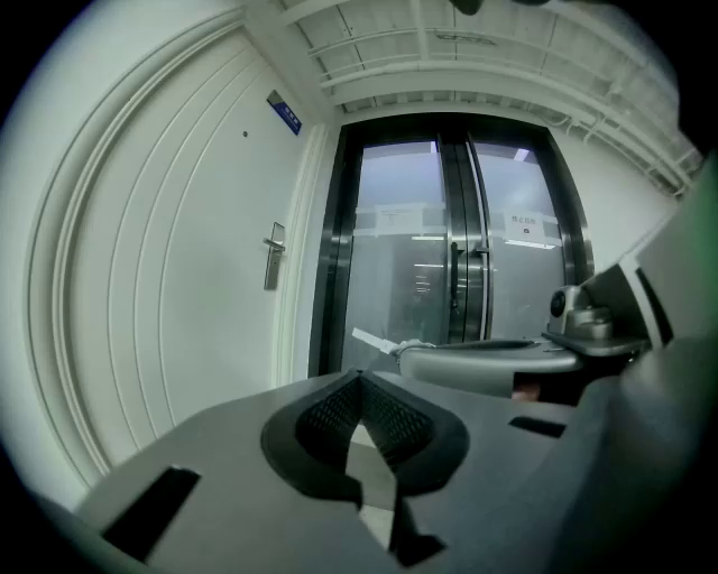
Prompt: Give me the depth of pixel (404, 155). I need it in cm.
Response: 115.7cm

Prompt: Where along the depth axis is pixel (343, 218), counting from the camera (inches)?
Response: 49.1in

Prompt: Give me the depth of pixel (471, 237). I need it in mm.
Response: 928mm

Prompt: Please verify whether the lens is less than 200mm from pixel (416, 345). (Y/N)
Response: Y

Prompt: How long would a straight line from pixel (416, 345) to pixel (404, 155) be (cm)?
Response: 156.8cm

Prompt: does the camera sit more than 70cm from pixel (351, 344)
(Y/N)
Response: Y

